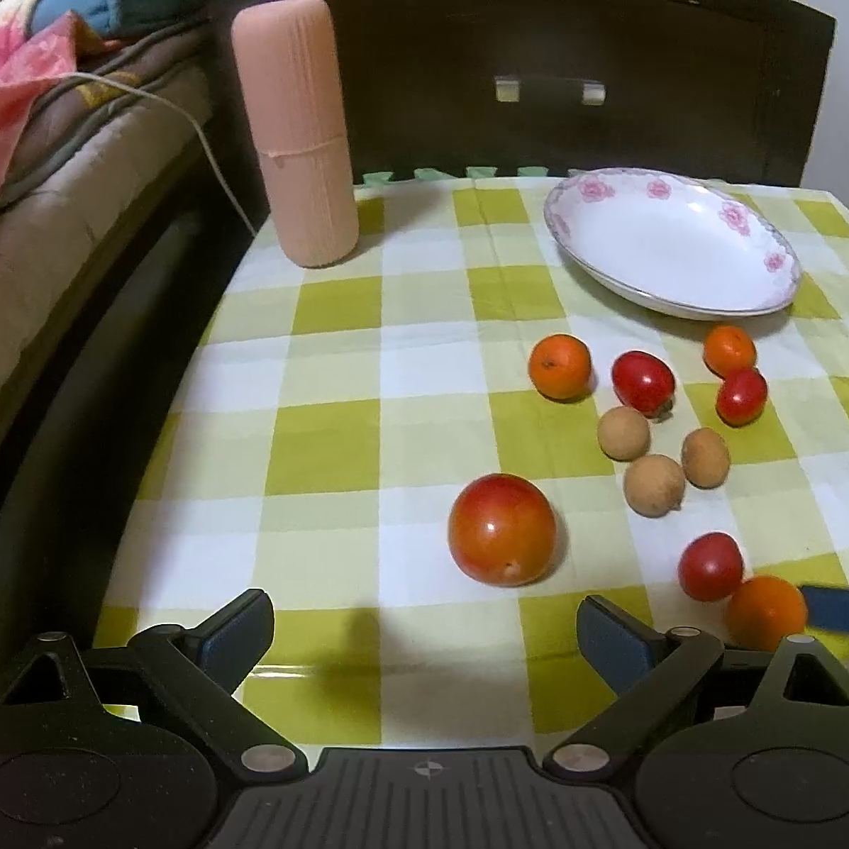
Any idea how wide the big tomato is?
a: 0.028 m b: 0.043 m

b

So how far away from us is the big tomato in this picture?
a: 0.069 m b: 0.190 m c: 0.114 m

b

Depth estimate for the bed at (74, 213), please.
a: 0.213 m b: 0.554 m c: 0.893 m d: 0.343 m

a

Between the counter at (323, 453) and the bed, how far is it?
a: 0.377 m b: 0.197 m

b

